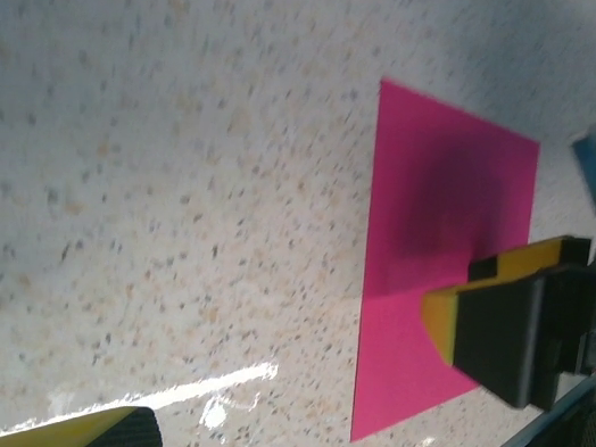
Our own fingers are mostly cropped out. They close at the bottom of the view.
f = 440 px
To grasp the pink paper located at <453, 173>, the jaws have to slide right.
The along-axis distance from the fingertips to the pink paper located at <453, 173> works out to 7.9 in.
